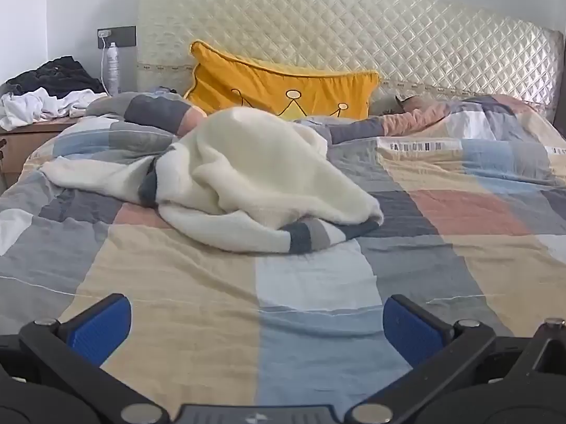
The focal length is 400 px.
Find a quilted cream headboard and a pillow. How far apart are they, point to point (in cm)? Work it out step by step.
Quilted cream headboard: at (425, 45), depth ≈ 134.7 cm
Pillow: at (225, 80), depth ≈ 129.7 cm
Difference in the image plane ≈ 78.6 cm
Depth difference = 134.7 - 129.7 = 5.0 cm
Distance = √(difference in the image plane² + depth difference²) = √(78.6² + 5.0²) = 78.8 cm
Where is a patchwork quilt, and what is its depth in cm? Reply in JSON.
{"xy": [498, 231], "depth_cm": 71.4}
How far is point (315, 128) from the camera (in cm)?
110.4
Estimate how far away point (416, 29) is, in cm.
132.7
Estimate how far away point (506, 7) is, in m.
1.334
